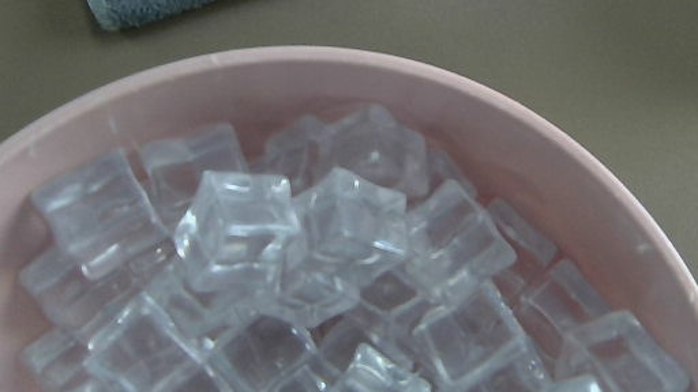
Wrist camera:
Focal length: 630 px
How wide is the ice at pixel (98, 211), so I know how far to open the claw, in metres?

0.024 metres

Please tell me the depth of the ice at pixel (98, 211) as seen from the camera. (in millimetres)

158 millimetres

